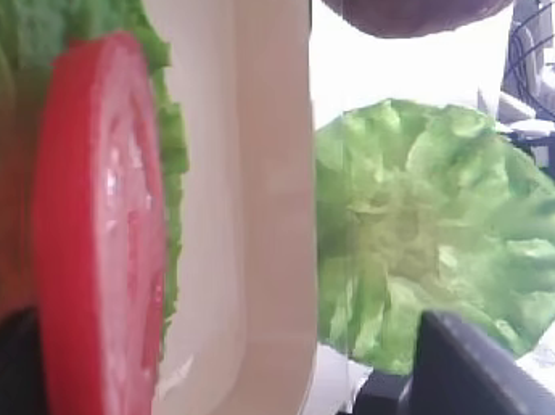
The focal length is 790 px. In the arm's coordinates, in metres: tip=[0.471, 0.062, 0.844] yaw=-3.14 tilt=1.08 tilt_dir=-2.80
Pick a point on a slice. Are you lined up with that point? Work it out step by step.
Slice: at (102, 291)
Spot straight below the gripper: (7, 303)
Offset right in the picture ≈ -0.027 m (measured parallel to the ground, though from here the point appears right of the landing spot)
Offset up in the picture ≈ 0.013 m
Picture right, in the arm's axes = (cos(yaw), sin(yaw)) = (cos(-3.14), sin(-3.14)) = (-1.000, -0.002)
Picture up, in the arm's axes = (-sin(yaw), cos(yaw)) = (0.002, -1.000)
Move = offset right · picture right + offset up · picture up = -0.027 · (-1.000, -0.002) + 0.013 · (0.002, -1.000) = (0.027, -0.013) m
New position = tip + move = (0.471, 0.062) + (0.027, -0.013) = (0.498, 0.049) m
Distance to move = √(0.027² + (-0.013)²) = 0.030 m
Lined up (within 0.02 m)? 0.030 ≥ 0.02, so no
